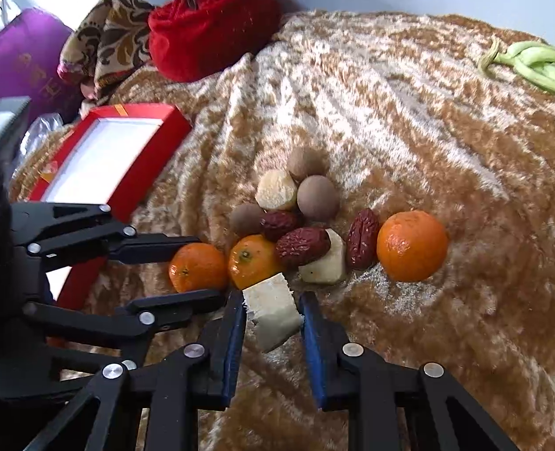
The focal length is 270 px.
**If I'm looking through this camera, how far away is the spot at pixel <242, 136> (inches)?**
It's 7.6 inches away.

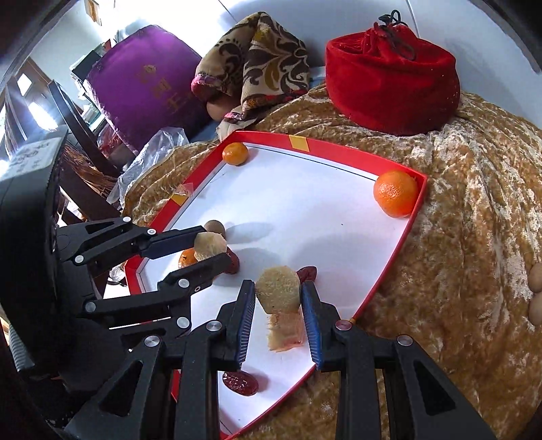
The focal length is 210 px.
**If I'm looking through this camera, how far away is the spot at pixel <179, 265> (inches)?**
It's 7.1 inches away.

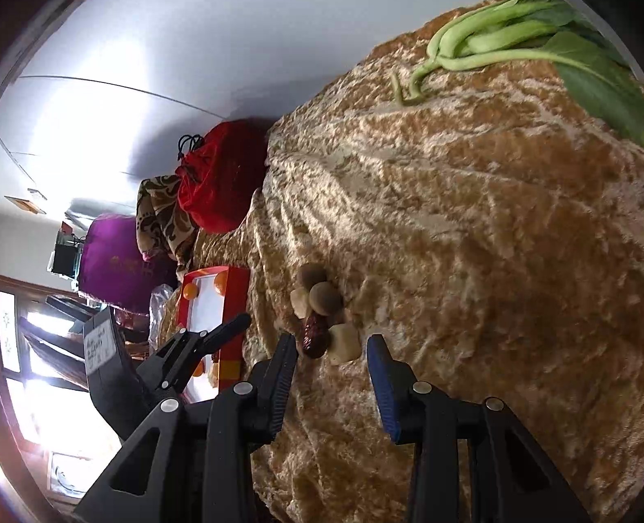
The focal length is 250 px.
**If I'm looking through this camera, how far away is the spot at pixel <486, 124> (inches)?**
It's 4.3 inches away.

